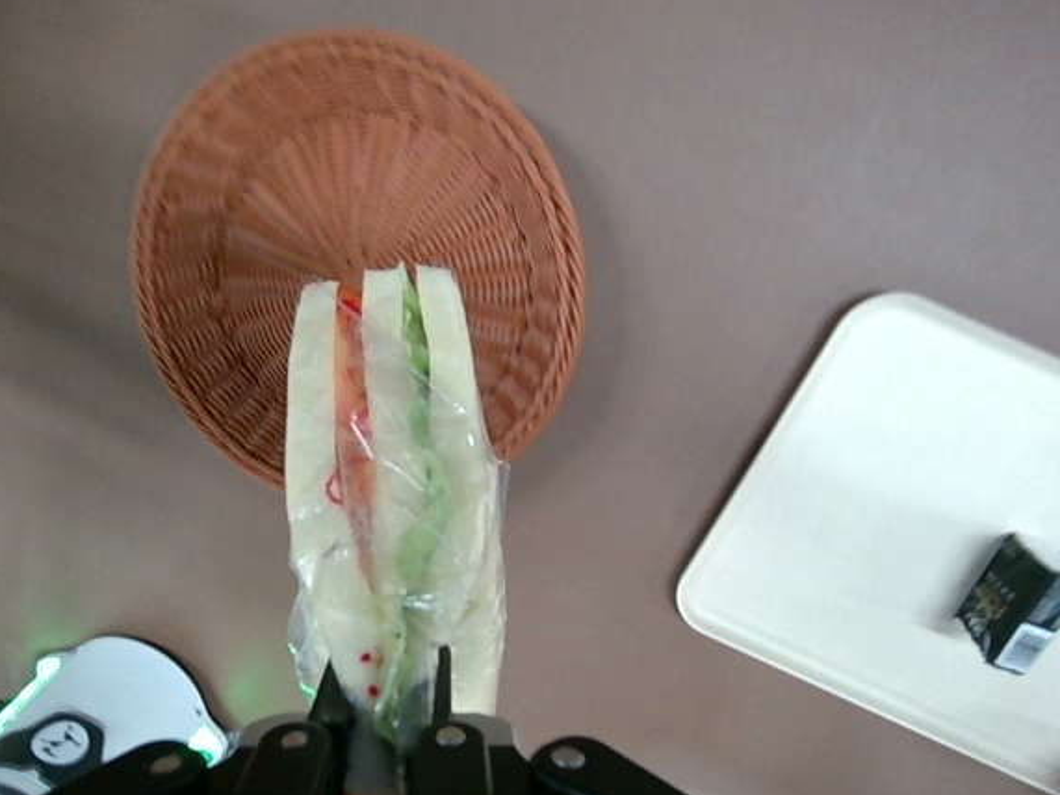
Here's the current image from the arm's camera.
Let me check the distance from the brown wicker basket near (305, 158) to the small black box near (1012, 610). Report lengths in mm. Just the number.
532
